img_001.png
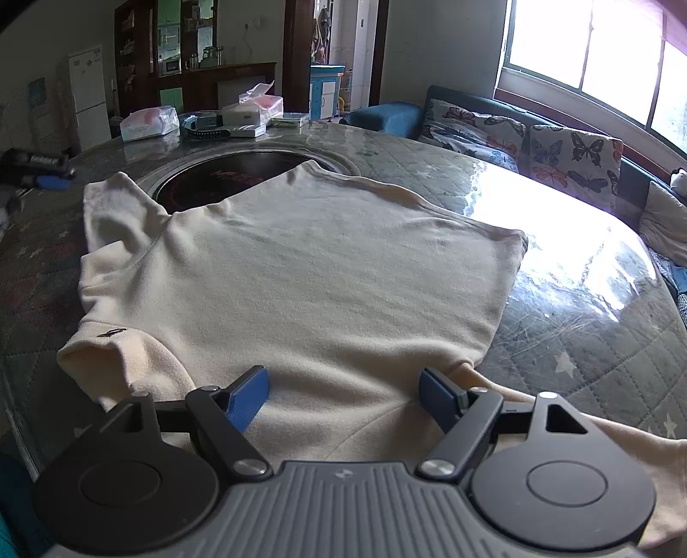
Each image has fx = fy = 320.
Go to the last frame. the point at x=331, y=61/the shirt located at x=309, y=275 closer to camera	the shirt located at x=309, y=275
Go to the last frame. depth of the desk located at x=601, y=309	23 centimetres
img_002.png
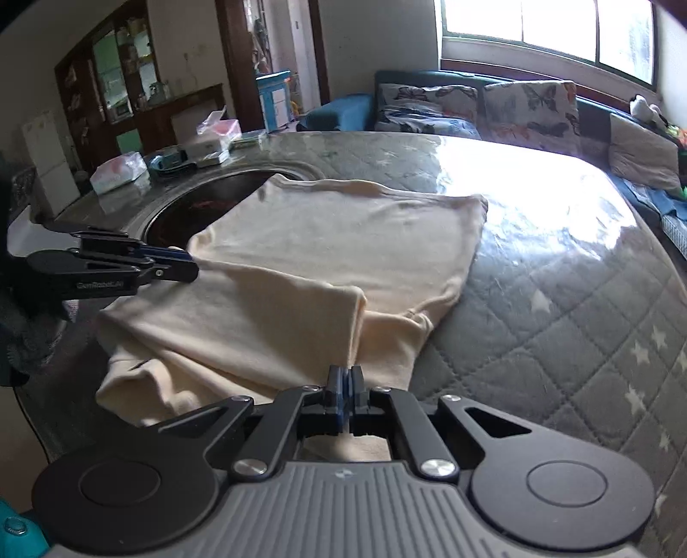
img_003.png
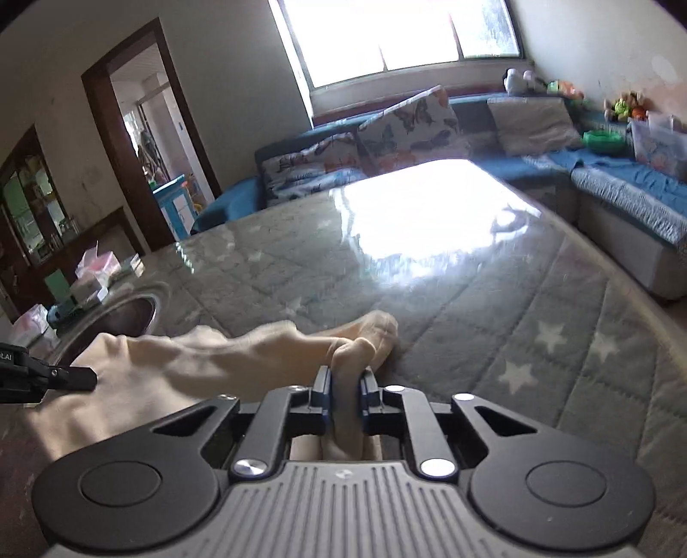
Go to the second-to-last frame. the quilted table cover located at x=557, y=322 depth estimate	20 centimetres
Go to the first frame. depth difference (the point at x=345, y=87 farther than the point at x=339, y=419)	330 centimetres
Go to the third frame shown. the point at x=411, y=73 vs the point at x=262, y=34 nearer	the point at x=262, y=34
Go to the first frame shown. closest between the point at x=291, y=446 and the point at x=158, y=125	the point at x=291, y=446
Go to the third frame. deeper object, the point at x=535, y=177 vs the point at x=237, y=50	the point at x=237, y=50
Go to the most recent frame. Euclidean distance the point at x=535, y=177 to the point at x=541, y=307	142 centimetres
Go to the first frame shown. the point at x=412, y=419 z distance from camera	15 centimetres
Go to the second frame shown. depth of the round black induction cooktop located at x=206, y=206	40 centimetres
